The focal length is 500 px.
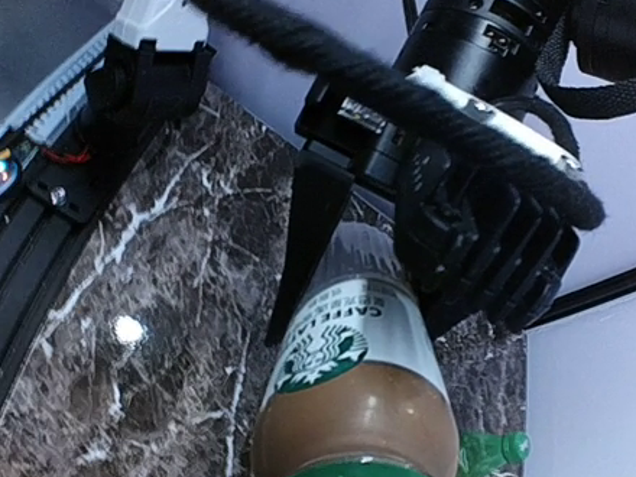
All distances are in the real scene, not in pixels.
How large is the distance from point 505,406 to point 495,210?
738mm

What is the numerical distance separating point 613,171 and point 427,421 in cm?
64.6

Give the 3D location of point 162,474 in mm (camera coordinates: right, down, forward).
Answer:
(-134, 195, 369)

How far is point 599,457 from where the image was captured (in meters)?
0.622

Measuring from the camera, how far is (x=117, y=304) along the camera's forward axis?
408mm

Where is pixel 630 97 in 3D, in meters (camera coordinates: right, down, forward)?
(0.103, -0.049, 0.138)

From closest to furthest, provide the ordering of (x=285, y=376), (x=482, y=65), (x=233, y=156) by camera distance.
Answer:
(x=285, y=376) < (x=482, y=65) < (x=233, y=156)

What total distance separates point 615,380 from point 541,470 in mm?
191

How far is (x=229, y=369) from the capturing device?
45.3 centimetres

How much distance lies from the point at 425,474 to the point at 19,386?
35.5 centimetres

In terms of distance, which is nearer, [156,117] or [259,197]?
[156,117]

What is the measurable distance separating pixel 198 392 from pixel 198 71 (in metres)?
0.276

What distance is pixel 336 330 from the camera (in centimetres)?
11.7

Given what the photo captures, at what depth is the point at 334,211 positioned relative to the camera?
0.528 ft

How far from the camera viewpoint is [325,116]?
156 millimetres

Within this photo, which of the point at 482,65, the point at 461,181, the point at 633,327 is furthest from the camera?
the point at 633,327

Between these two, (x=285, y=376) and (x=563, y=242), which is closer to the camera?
(x=563, y=242)

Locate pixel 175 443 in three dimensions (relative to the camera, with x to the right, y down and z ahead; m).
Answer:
(-0.125, 0.173, 0.390)

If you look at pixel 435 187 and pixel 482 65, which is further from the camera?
pixel 482 65

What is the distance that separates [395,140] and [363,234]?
0.033 meters

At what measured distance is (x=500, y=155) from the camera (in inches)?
3.04

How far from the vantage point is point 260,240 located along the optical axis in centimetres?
54.2

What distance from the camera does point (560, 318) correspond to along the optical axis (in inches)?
33.02
